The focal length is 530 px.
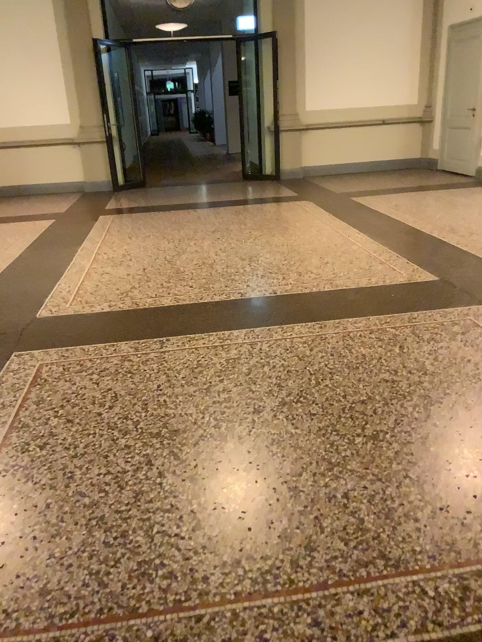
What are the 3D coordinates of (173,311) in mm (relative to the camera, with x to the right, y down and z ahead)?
(-420, -19, 3359)

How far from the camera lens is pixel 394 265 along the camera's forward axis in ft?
13.3

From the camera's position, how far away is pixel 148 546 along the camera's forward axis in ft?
5.13

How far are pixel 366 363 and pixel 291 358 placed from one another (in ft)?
1.21

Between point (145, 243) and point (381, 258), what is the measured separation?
2105 mm

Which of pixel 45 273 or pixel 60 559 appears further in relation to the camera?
pixel 45 273

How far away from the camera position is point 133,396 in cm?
241

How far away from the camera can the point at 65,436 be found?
2.12m

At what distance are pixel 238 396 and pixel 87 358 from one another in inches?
35.9

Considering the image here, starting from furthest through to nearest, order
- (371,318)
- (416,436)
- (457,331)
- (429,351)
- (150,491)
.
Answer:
(371,318)
(457,331)
(429,351)
(416,436)
(150,491)

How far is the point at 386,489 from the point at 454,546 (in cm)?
28

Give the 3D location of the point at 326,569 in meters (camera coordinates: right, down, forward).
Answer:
(0.24, 0.70, 1.46)

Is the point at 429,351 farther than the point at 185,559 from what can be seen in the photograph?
Yes

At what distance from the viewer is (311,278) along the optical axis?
385cm

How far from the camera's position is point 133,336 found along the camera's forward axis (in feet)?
9.99

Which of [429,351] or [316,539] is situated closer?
[316,539]

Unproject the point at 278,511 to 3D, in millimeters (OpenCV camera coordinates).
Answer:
(121, 619, 1668)

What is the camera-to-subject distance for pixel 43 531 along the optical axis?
165cm

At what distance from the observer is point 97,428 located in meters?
2.16

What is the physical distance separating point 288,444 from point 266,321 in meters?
1.23

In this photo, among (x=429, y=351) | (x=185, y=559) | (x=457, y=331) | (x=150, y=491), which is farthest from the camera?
(x=457, y=331)

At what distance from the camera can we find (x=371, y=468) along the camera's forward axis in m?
1.84

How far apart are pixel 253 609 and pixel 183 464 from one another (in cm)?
65
